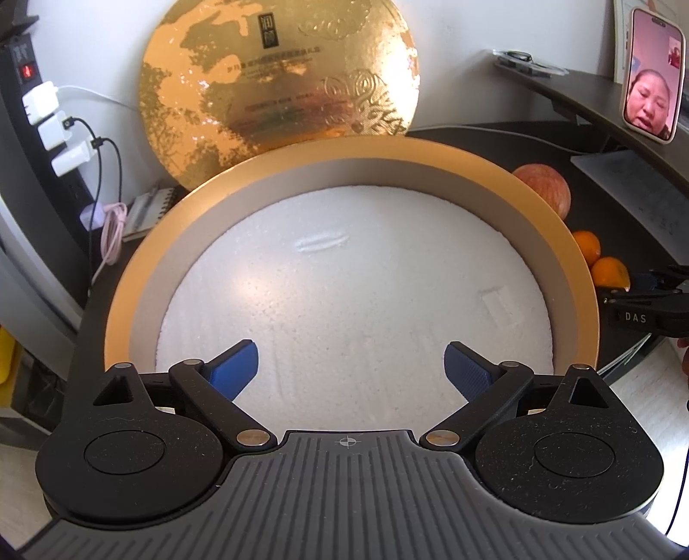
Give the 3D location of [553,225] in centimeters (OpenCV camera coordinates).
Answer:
(16.3, -3.7, 22.1)

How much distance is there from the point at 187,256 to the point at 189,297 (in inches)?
1.84

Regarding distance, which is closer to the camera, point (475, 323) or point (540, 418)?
point (540, 418)

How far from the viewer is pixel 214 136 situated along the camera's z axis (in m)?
0.34

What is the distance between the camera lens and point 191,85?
1.003 feet

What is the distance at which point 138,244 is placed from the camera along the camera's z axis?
377 millimetres

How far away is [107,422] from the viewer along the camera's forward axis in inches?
2.13

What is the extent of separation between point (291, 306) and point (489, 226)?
21.1 centimetres

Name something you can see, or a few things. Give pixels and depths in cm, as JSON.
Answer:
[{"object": "round gold box", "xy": [563, 241], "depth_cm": 20.9}, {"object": "round lid", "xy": [279, 81], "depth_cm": 33.0}]

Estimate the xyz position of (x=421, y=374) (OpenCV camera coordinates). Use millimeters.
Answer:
(50, 74, 218)

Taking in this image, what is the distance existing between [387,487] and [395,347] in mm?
191

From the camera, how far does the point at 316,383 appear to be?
0.22m

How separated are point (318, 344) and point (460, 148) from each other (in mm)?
389

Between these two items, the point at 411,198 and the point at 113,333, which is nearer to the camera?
the point at 113,333

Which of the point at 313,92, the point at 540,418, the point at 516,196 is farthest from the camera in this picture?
the point at 313,92

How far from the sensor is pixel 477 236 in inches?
11.91

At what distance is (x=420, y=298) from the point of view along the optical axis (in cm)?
26.3

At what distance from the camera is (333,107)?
36.1 cm
